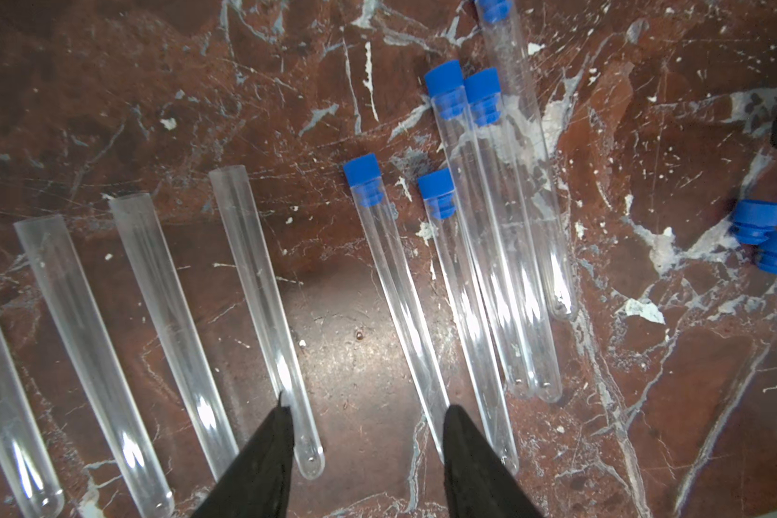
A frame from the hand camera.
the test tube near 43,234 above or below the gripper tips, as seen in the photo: Above.
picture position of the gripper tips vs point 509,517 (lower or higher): Higher.
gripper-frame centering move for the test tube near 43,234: Left by 14.4 cm, up by 2.8 cm.
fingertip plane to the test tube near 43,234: 6.5 cm.
